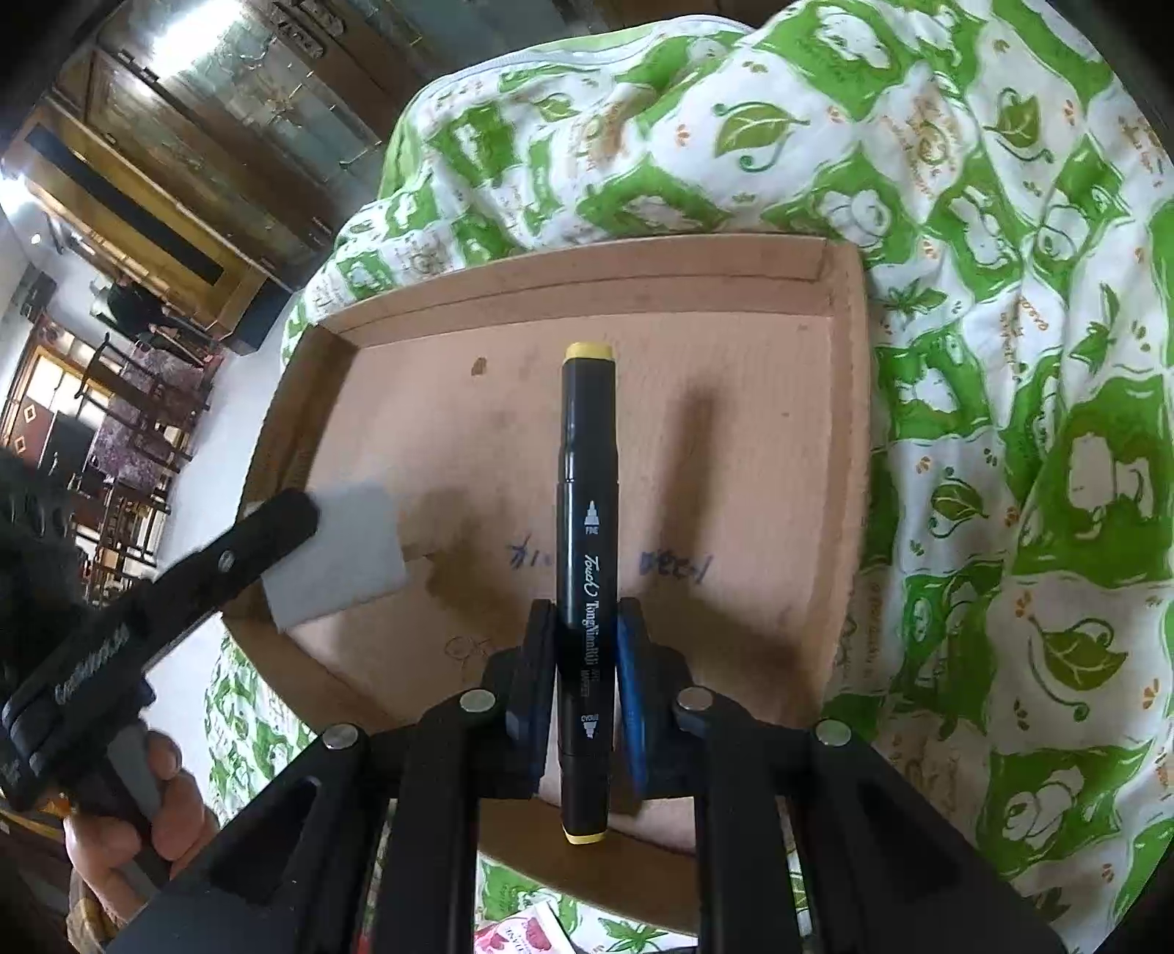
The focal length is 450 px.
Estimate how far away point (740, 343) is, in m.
0.154
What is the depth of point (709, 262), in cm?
13.8
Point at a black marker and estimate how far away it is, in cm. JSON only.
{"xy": [588, 481], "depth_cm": 11.0}
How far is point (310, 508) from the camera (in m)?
0.134
